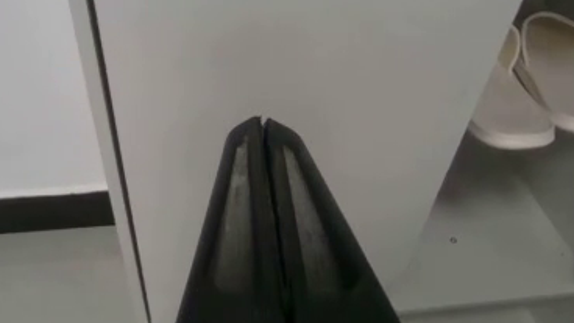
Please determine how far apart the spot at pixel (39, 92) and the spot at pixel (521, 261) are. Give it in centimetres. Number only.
67.8
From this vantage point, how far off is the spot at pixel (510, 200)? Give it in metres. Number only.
0.776
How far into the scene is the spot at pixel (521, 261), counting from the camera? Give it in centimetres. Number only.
70.7
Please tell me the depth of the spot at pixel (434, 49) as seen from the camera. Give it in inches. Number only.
13.8
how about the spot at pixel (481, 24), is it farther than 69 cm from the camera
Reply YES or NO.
NO
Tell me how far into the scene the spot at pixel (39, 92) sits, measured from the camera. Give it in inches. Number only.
26.2
